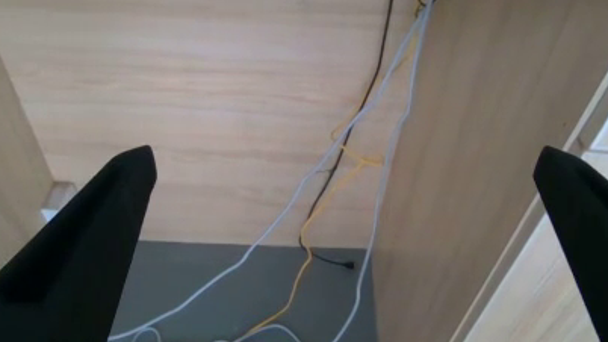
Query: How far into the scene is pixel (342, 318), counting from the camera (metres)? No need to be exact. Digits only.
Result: 1.12
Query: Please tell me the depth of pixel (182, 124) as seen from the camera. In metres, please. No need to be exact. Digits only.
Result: 1.00
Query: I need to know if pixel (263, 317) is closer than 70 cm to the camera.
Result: nope
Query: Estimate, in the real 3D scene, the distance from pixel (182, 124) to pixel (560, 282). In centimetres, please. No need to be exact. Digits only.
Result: 73
